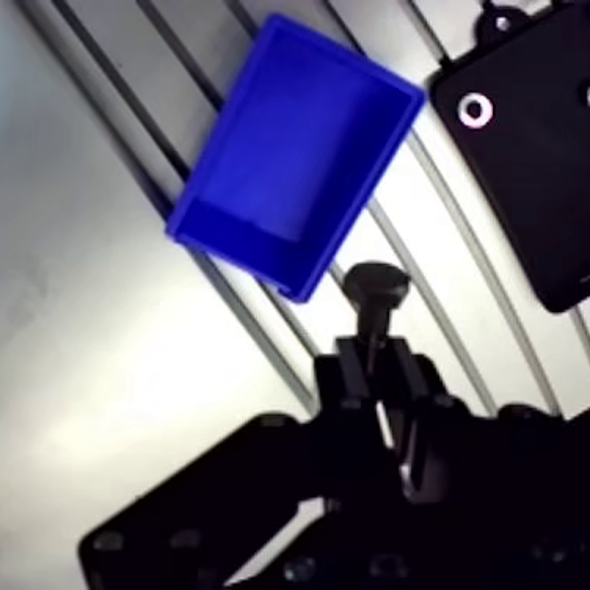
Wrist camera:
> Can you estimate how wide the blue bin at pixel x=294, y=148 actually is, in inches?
Just about 4.0 inches.
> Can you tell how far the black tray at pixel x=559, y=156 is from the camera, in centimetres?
Close to 39.4 centimetres.
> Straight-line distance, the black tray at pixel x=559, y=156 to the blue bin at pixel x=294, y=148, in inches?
approx 7.7 inches
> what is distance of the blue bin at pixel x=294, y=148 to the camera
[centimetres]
41.6 centimetres from the camera.
